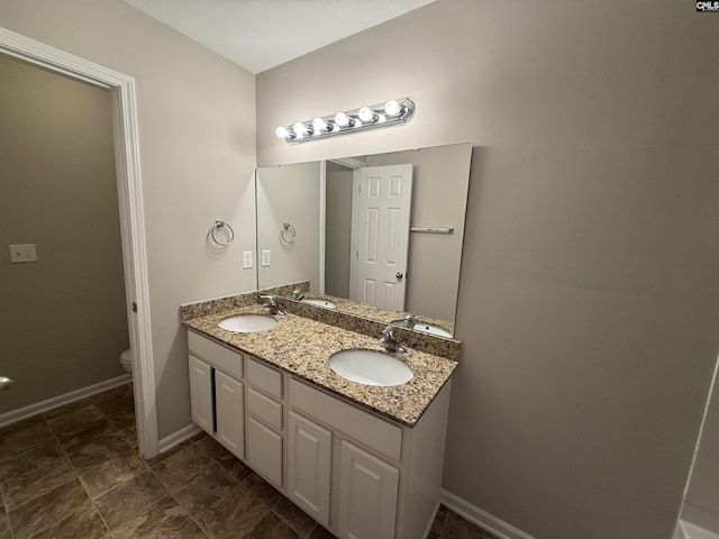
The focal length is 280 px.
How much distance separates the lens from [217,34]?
5.07 ft

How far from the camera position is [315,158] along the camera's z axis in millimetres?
1741

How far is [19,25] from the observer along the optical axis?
1096 millimetres

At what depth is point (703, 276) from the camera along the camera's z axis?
885 mm

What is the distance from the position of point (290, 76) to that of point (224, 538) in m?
2.50

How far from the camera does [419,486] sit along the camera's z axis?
3.70 feet

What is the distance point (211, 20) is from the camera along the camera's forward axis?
4.73ft

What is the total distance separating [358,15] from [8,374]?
10.2 ft

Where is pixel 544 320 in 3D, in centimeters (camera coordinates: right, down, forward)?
(76, 21, 115)

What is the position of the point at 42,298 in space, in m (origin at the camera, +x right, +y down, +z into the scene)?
(-2.24, 0.20, 1.97)

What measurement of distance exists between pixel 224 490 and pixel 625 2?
2685 mm

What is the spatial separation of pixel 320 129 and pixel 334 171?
0.79 ft

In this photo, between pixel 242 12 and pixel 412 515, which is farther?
pixel 242 12

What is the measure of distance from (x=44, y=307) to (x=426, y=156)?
276 cm

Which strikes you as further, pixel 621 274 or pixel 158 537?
pixel 158 537

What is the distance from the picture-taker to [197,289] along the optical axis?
178 centimetres

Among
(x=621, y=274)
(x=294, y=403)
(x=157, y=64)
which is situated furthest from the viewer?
(x=157, y=64)

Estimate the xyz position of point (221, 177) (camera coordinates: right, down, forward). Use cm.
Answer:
(-89, -59, 181)

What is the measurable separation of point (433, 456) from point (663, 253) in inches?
46.5

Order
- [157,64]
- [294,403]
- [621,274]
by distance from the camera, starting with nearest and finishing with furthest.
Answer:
[621,274] < [294,403] < [157,64]

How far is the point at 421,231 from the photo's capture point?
140cm

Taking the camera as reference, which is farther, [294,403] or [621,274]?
[294,403]

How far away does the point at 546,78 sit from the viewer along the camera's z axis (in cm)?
107
